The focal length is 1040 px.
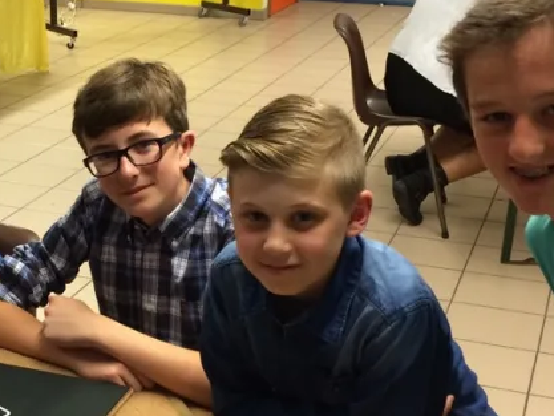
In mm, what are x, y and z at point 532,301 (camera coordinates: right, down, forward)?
(898, 337, 3866)

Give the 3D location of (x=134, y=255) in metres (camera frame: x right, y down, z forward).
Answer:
(-0.25, 0.08, 1.83)

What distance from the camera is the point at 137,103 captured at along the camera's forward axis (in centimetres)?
166

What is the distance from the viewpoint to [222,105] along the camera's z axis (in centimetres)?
618

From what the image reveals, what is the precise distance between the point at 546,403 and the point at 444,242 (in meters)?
1.37

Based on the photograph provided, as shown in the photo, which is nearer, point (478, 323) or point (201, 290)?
point (201, 290)

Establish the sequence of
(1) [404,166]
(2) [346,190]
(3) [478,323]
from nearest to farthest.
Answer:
(2) [346,190] < (3) [478,323] < (1) [404,166]

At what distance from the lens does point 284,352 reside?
4.44 ft

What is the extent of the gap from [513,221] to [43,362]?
2813 millimetres

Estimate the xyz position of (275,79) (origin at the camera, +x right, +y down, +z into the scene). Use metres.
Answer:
(-0.02, -0.83, 6.85)

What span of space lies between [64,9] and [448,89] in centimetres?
548

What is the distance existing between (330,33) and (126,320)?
22.1 ft

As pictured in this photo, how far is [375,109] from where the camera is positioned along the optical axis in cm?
482

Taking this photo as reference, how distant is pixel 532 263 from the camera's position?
4.24 metres

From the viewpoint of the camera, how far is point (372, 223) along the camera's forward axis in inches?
183

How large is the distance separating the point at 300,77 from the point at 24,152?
2.26m

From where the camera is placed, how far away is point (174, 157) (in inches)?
68.4

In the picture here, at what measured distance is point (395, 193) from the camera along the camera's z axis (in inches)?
184

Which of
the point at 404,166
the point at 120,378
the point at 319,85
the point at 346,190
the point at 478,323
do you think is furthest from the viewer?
the point at 319,85

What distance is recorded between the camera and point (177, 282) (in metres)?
1.82

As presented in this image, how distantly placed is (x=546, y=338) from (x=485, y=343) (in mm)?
218

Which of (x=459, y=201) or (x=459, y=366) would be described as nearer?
(x=459, y=366)

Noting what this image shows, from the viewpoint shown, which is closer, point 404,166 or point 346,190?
point 346,190
